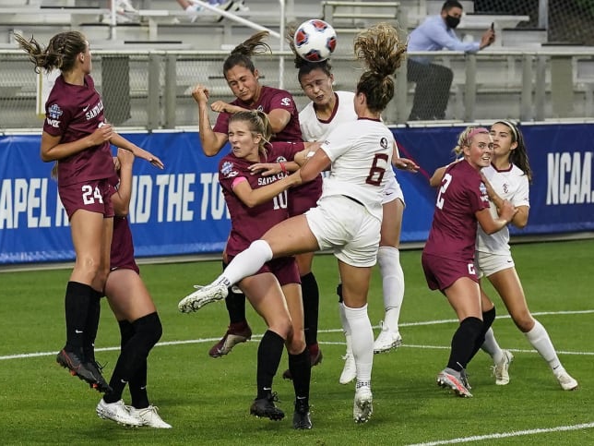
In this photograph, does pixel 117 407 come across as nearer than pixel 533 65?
Yes

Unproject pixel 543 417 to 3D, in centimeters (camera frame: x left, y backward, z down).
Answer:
(-159, -1694, 125)

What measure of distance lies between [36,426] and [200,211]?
16503 mm

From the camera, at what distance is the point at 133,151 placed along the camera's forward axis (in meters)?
16.4

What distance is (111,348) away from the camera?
22624 millimetres

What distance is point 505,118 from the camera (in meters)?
37.5

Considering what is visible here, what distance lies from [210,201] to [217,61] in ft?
6.07

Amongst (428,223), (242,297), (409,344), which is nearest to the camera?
(242,297)

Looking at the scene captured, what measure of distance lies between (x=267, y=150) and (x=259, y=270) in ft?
4.09

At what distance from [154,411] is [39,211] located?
47.2 ft

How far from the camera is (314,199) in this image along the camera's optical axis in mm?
18984

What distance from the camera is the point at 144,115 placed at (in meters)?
32.4

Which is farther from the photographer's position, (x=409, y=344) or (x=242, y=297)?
(x=409, y=344)

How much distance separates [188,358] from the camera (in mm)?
21734

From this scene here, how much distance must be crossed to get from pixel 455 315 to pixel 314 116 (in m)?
7.50

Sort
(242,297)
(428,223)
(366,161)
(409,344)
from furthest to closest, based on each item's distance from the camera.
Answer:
(428,223) > (409,344) > (242,297) > (366,161)

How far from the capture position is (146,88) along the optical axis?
32.5 meters

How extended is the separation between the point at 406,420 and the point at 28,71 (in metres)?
15.0

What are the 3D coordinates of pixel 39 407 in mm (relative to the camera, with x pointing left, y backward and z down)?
(1729, -17671, 1238)

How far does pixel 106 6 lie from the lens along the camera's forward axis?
4281 centimetres

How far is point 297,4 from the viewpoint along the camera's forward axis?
4372cm

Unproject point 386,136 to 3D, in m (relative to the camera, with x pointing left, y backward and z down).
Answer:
(-0.55, -16.20, -0.53)

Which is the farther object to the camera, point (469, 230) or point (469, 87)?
point (469, 87)
